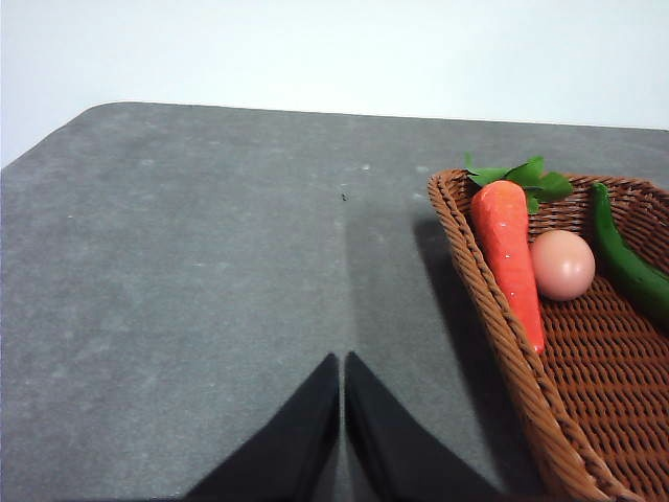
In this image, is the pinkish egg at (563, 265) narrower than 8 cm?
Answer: yes
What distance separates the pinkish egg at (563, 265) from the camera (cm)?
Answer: Depth: 31.1 cm.
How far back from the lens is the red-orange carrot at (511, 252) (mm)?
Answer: 315 mm.
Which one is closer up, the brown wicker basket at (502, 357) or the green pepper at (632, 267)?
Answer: It looks like the brown wicker basket is nearer.
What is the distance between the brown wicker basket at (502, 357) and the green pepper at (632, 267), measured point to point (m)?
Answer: Around 0.178 m.
